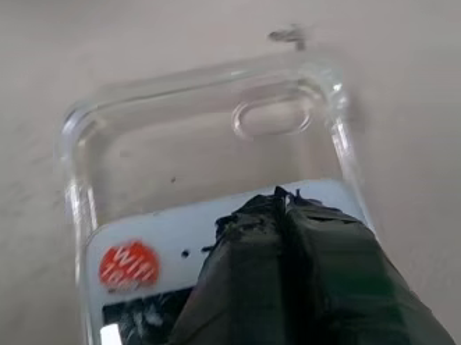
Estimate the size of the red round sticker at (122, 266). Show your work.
Actual size ~ 1.0 cm
Edges: (99, 271), (158, 260)
Size in pixels = sqrt((158 - 99)**2 + (271 - 260)**2) = 60 px
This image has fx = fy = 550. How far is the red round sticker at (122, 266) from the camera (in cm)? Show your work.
Distance = focal length * actual size / size in pixels = 550 * 1.0 / 60 = 9.2 cm
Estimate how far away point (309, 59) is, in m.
0.11
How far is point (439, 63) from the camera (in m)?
0.11
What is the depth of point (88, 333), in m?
0.09
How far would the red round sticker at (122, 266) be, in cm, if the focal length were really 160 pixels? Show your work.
Distance = focal length * actual size / size in pixels = 160 * 1.0 / 60 = 2.7 cm
